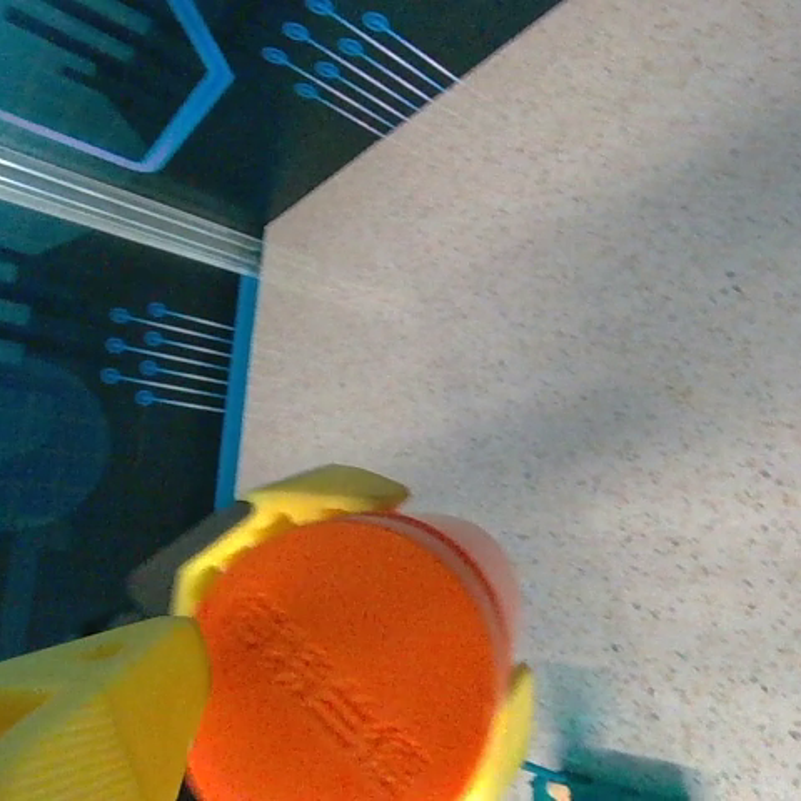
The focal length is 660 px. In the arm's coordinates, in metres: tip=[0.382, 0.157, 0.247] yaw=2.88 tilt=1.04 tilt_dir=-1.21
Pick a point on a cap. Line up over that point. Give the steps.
Cap: pixel (336, 676)
Going straight down, the gripper lands at: (506, 649)
Offset right in the image ~ -0.020 m
Offset up in the image ~ -0.004 m
Image right, in the arm's axes = (cos(yaw), sin(yaw)) = (cos(2.88), sin(2.88)) = (-0.966, 0.259)
Image up, in the arm's axes = (-sin(yaw), cos(yaw)) = (-0.259, -0.966)
Move = offset right * image right + offset up * image up = -0.020 * (-0.966, 0.259) + (-0.004) * (-0.259, -0.966) = (0.020, -0.001) m
New position = tip + move = (0.382, 0.157) + (0.020, -0.001) = (0.402, 0.156) m
Distance to move = sqrt(0.020**2 + (-0.001)**2) = 0.02002 m
Lined up already (within 0.02 m)? 0.02002 >= 0.02, so no
